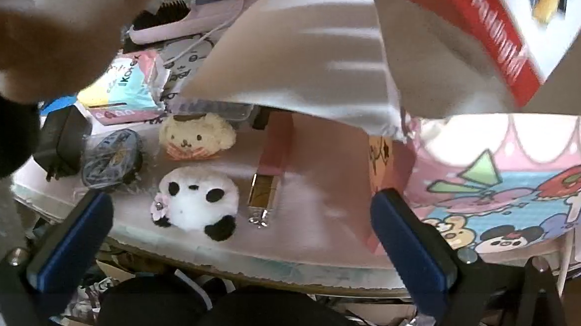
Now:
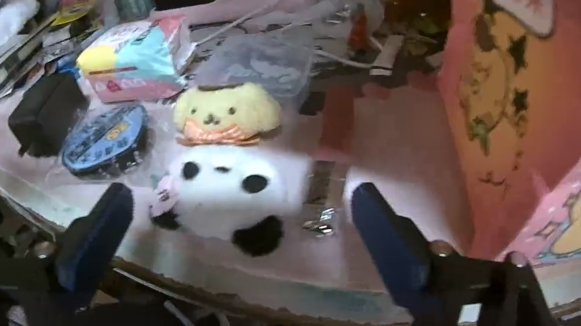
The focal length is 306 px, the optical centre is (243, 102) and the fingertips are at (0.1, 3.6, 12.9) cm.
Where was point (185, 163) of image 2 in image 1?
[170, 183]
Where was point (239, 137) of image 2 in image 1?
[206, 155]
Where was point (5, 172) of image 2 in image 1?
[38, 193]
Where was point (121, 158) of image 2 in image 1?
[126, 178]
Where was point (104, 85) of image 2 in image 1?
[102, 114]
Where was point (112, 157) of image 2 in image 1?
[119, 178]
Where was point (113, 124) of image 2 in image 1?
[116, 150]
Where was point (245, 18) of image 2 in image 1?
[211, 32]
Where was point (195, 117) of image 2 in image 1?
[174, 142]
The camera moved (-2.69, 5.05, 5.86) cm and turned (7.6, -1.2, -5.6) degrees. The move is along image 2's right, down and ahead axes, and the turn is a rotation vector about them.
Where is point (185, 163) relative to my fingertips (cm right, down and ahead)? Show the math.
Same point in image 1: (170, 183)
Lens distortion: too large to triangulate
Depth ~ 14.1 cm
Right of the camera = (x - centre x) * depth / focal length = (185 - 243) * 14.1 / 306 = -2.7 cm
Down from the camera = (y - centre y) * depth / focal length = (163 - 102) * 14.1 / 306 = 2.8 cm
Offset = (right, down, depth) - fingertips = (-2.7, 2.8, 14.1) - (0.1, 3.6, 12.9) = (-2.8, -0.8, 1.2) cm
If I closed now, would that point be between the fingertips? maybe
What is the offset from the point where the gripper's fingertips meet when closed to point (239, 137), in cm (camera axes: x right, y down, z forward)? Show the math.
Same point in image 1: (206, 155)
Lens distortion: small
With the camera's turn undone = (206, 155) rotated by (-7.6, 1.2, 5.6) degrees = (204, 194)
Shift in y = 194 - 137 = 57 px
Pixels from centre = 194 - 102 = 92 px
Depth = (focal length * move down - pixels from centre * move ahead) / shift = (306 * 5.05 - 92 * 5.86) / 57 = (1545.3 - 539.12) / 57 = 1006.18 / 57 = 17.7 cm
Right of the camera = (x - centre x) * depth / focal length = (239 - 243) * 17.7 / 306 = -0.2 cm
Down from the camera = (y - centre y) * depth / focal length = (137 - 102) * 17.7 / 306 = 2.0 cm
Offset = (right, down, depth) - fingertips = (-0.2, 2.0, 17.7) - (0.1, 3.6, 12.9) = (-0.3, -1.6, 4.8) cm
If I closed now, would that point be between the fingertips? no
